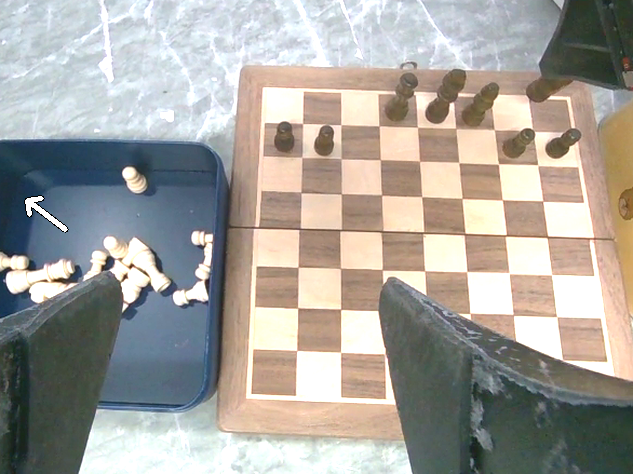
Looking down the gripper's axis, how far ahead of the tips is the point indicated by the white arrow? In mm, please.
181 millimeters.
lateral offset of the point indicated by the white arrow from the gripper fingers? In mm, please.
197 millimeters left.
